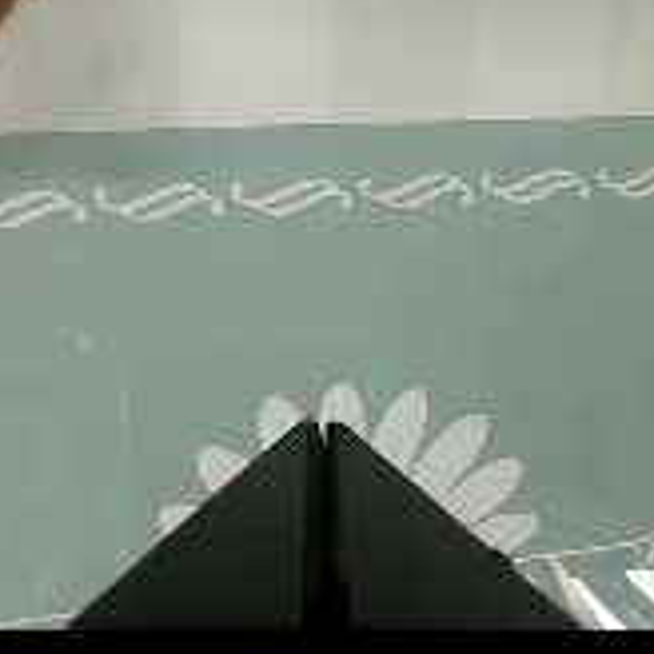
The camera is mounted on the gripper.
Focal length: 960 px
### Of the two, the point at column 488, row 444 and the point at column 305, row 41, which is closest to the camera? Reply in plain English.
Of the point at column 488, row 444 and the point at column 305, row 41, the shallower in depth is the point at column 305, row 41.

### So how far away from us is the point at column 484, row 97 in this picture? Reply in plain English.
The depth of the point at column 484, row 97 is 25.5 centimeters.

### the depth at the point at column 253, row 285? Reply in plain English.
The distance between the camera and the point at column 253, row 285 comes out to 25.4 centimeters.

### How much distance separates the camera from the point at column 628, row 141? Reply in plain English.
The distance between the lens and the point at column 628, row 141 is 26.6 centimeters.

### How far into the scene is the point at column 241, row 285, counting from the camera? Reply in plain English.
Relative to the camera, the point at column 241, row 285 sits at a depth of 25.4 centimeters.

